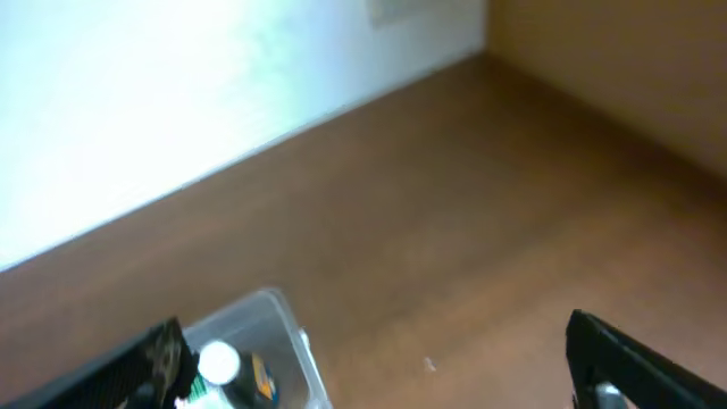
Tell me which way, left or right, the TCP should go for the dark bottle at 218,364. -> Pretty sure it's left.
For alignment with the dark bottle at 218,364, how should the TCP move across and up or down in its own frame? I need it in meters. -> It's 0.119 m left and 0.177 m down in the gripper's frame.
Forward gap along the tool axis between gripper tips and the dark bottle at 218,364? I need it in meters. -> 0.149 m ahead.
